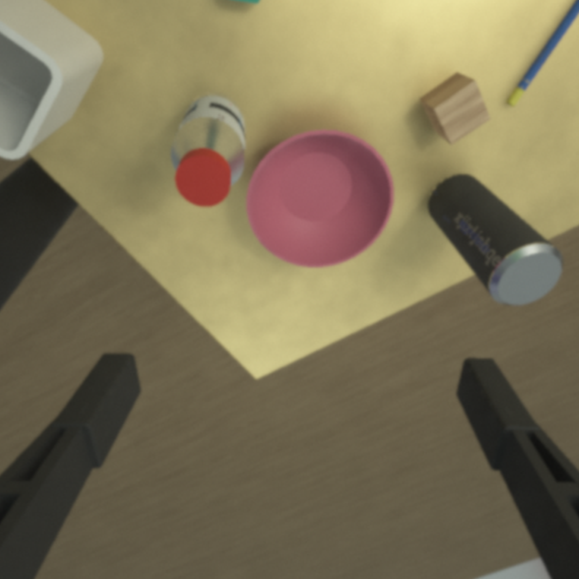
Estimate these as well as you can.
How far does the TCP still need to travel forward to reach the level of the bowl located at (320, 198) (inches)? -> That'd be 10.3 in.
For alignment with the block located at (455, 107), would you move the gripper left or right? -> I'd say right.
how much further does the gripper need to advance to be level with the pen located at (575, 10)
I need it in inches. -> Around 10.0 in to go.
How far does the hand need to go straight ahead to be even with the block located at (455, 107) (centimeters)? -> Close to 22.8 cm.
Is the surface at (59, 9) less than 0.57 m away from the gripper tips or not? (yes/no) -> Yes.
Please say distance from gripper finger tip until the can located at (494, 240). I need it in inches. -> The gap is 8.5 in.
